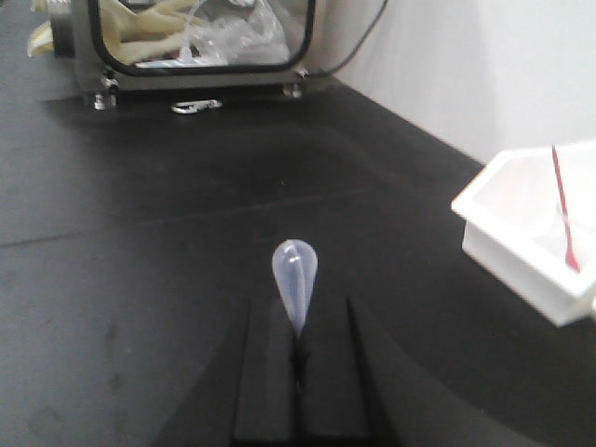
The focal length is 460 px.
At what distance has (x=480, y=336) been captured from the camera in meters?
0.419

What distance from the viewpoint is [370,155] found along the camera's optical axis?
2.464 feet

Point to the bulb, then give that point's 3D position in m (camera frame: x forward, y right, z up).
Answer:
(295, 281), at (0.119, -0.001, -0.019)

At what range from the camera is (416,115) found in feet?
2.886

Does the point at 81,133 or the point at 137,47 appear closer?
the point at 81,133

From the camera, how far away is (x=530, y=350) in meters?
0.410

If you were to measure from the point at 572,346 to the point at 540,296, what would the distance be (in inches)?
2.02

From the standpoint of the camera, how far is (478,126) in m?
0.752

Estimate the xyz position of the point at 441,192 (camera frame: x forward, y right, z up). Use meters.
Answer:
(0.659, 0.204, 0.025)

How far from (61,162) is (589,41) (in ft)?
2.305

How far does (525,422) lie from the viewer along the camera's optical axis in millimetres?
346

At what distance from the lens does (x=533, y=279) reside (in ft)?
1.475

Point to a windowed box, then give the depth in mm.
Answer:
(186, 42), 862 mm

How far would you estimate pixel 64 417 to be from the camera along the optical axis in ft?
1.027

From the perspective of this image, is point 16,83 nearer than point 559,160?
No

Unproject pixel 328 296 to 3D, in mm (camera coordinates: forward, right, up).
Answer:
(445, 28, -84)

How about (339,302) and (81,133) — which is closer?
(339,302)

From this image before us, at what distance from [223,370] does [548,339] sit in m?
0.424

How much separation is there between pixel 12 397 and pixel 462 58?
74.6 cm
